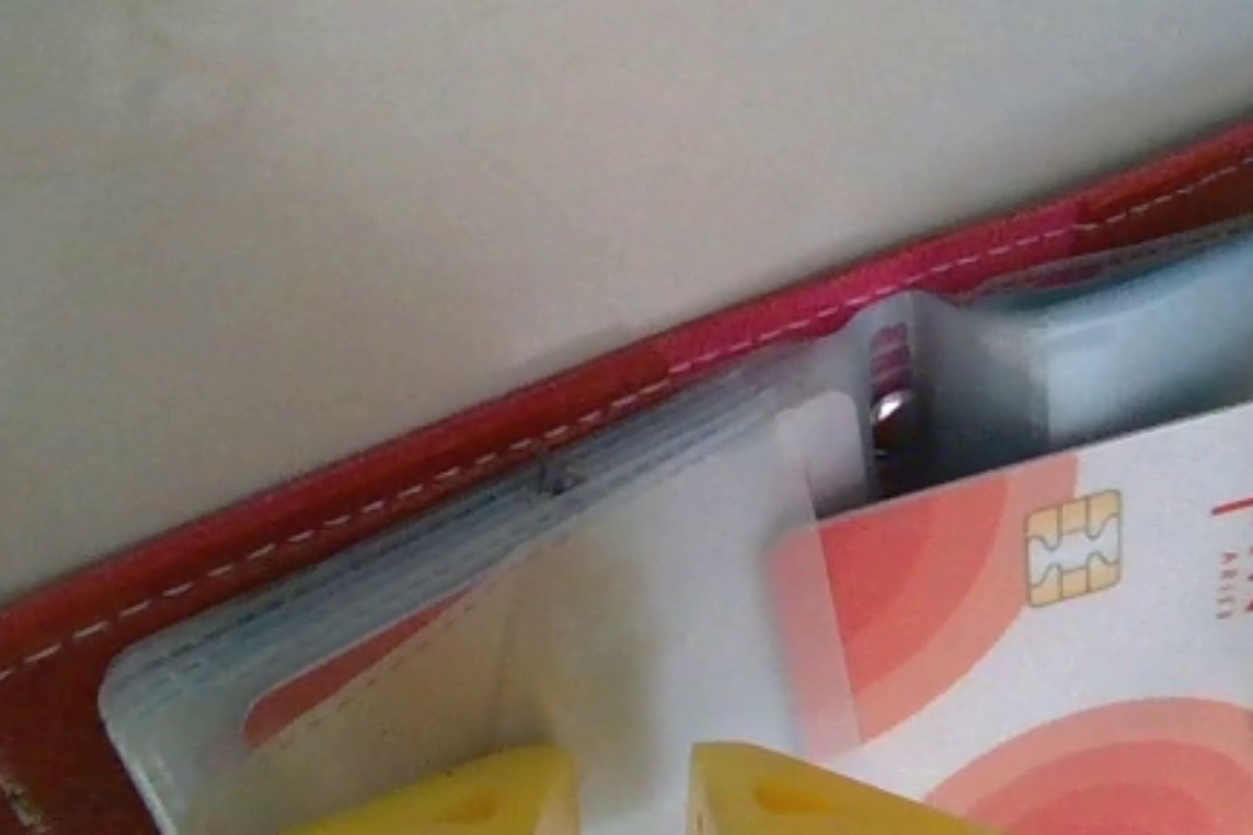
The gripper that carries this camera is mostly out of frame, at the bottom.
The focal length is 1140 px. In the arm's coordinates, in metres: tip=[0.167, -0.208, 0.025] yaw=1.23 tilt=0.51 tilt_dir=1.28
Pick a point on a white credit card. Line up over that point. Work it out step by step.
White credit card: pixel (1067, 608)
Where the gripper would land: (618, 794)
Gap right in the picture: about 0.042 m
Gap up in the picture: about 0.008 m
Picture right, in the arm's axes = (cos(yaw), sin(yaw)) = (cos(1.23), sin(1.23)) = (0.334, 0.942)
Picture up, in the arm's axes = (-sin(yaw), cos(yaw)) = (-0.942, 0.334)
Move = gap right * picture right + gap up * picture up = 0.042 * (0.334, 0.942) + 0.008 * (-0.942, 0.334) = (0.006, 0.042) m
New position = tip + move = (0.167, -0.208) + (0.006, 0.042) = (0.173, -0.166) m
Distance to move = sqrt(0.006^2 + 0.042^2) = 0.042 m
Already lined up (within 0.02 m)? 0.042 >= 0.02, so no
